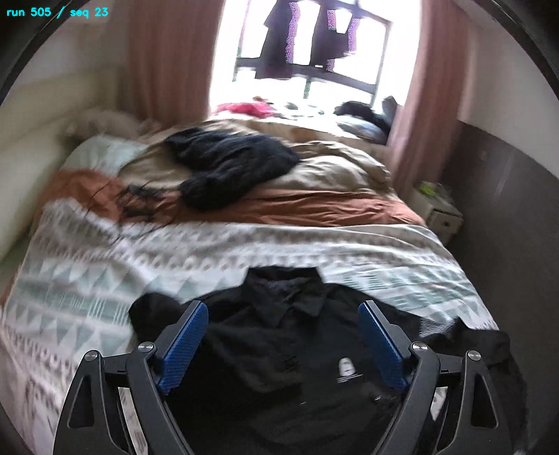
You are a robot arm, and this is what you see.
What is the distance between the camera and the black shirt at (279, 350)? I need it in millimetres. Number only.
343
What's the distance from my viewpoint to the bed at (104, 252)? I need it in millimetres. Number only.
451
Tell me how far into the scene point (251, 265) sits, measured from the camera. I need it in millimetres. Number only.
532
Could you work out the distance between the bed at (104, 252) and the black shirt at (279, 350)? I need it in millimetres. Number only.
530
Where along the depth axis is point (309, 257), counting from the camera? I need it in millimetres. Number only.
589
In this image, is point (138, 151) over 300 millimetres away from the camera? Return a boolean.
True
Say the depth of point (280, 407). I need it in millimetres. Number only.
264
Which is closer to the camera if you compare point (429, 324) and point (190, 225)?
point (429, 324)
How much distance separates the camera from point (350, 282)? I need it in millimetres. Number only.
538
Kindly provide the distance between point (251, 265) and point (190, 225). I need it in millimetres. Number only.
232
